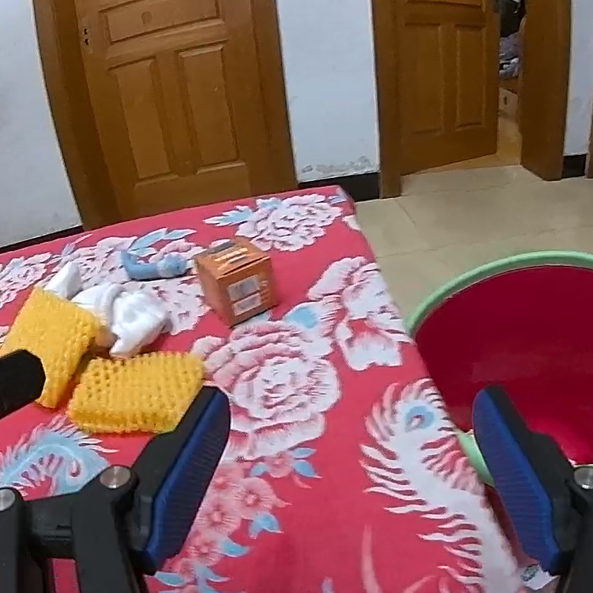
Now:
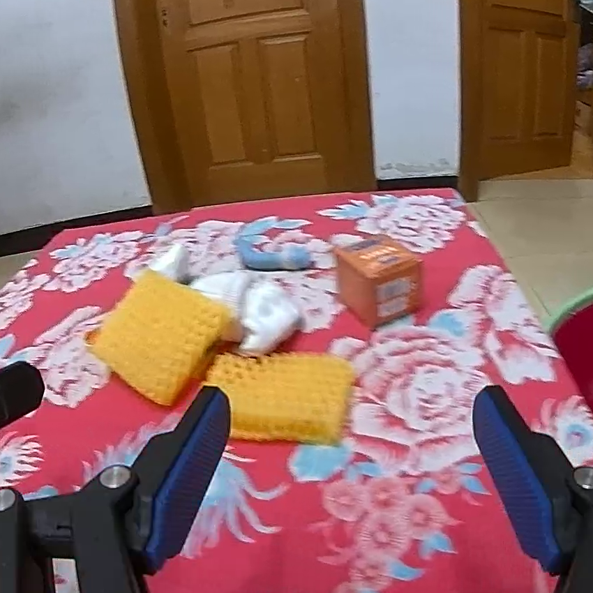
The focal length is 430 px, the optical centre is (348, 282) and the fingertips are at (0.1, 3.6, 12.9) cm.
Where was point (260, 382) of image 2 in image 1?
[122, 382]
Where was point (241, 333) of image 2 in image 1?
[110, 339]
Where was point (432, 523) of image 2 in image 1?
[262, 504]
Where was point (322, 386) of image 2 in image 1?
[171, 381]
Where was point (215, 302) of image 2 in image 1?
[87, 312]
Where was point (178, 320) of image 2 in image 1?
[59, 331]
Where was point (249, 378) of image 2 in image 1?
[114, 378]
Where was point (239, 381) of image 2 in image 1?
[106, 382]
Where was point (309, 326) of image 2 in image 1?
[176, 328]
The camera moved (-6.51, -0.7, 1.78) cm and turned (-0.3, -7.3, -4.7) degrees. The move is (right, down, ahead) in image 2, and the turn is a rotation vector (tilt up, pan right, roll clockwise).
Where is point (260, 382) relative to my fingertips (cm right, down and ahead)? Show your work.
In image 1: (122, 382)
Lens distortion: too large to triangulate
Depth by eye ~ 23.3 cm
Right of the camera ~ -5.0 cm
Down from the camera ~ 5.7 cm
From the fingertips = (right, down, depth) - fingertips = (-5.0, 5.7, 23.3) - (0.1, 3.6, 12.9) = (-5.1, 2.1, 10.4) cm
Would closing now pinch that exact spot? no
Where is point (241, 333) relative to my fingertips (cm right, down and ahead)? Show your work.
In image 1: (110, 339)
Lens distortion: too large to triangulate
Depth by eye ~ 27.3 cm
Right of the camera ~ -7.0 cm
Down from the camera ~ 3.4 cm
From the fingertips = (right, down, depth) - fingertips = (-7.0, 3.4, 27.3) - (0.1, 3.6, 12.9) = (-7.1, -0.2, 14.4) cm
Would closing now pinch that exact spot? no
